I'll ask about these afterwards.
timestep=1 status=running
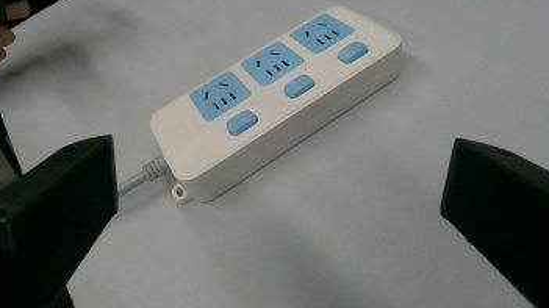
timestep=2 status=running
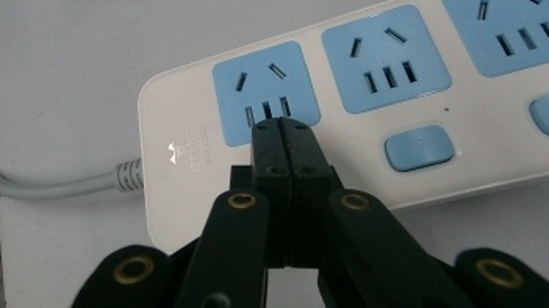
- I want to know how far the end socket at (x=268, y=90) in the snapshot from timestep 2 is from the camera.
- ~122 mm
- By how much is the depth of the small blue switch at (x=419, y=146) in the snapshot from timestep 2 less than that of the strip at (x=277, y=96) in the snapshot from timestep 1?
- 110 mm
